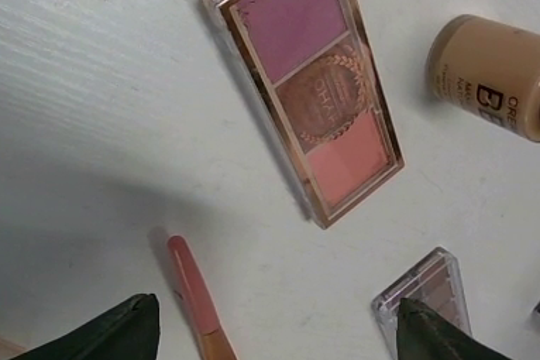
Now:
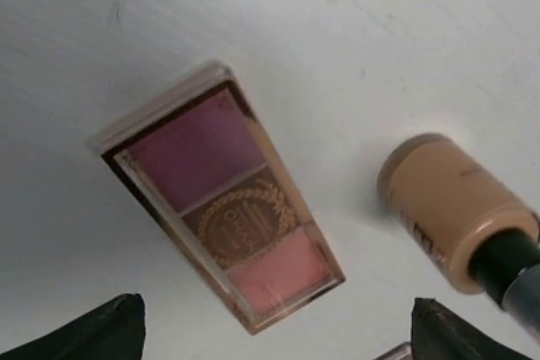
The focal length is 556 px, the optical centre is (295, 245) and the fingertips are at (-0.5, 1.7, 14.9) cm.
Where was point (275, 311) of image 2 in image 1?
[345, 200]
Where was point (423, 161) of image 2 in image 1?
[475, 30]
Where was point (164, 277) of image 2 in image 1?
[250, 166]
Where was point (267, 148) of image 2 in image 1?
[354, 12]
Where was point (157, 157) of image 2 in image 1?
[264, 13]
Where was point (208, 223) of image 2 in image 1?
[300, 94]
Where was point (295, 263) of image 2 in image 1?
[364, 146]
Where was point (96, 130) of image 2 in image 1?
out of view
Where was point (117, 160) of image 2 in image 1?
[232, 12]
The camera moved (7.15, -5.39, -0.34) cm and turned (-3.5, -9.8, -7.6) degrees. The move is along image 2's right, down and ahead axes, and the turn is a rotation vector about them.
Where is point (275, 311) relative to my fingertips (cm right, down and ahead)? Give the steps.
Match in image 1: (345, 200)
Lens distortion: small
Without the rotation = (345, 200) rotated by (3.5, 9.8, 7.6) degrees = (452, 177)
Parallax in x = 452 - 275 = 177 px
Pixels from centre = 452 - 295 = 157 px
Depth = (focal length * move right - pixels from centre * move ahead) / parallax = (556 * 7.15 - 157 * (-0.34)) / 177 = (3975.4 - (-53.38)) / 177 = 4028.78 / 177 = 22.8 cm
Right of the camera = (x - centre x) * depth / focal length = (275 - 295) * 22.8 / 556 = -0.8 cm
Down from the camera = (y - centre y) * depth / focal length = (311 - 245) * 22.8 / 556 = 2.7 cm
From the fingertips = (right, down, depth) - fingertips = (-0.8, 2.7, 22.8) - (-0.5, 1.7, 14.9) = (-0.3, 1.0, 7.9) cm
Between the fingers? no
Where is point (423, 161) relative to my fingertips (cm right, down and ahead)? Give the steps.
Match in image 1: (475, 30)
Lens distortion: small
Without the rotation = (475, 30) rotated by (3.5, 9.8, 7.6) degrees = (627, 6)
Parallax in x = 627 - 423 = 204 px
Pixels from centre = 627 - 295 = 332 px
Depth = (focal length * move right - pixels from centre * move ahead) / parallax = (556 * 7.15 - 332 * (-0.34)) / 204 = (3975.4 - (-112.88)) / 204 = 4088.28 / 204 = 20.0 cm
Right of the camera = (x - centre x) * depth / focal length = (423 - 295) * 20.0 / 556 = 4.6 cm
Down from the camera = (y - centre y) * depth / focal length = (161 - 245) * 20.0 / 556 = -3.0 cm
From the fingertips = (right, down, depth) - fingertips = (4.6, -3.0, 20.0) - (-0.5, 1.7, 14.9) = (5.1, -4.7, 5.1) cm
Between the fingers? no
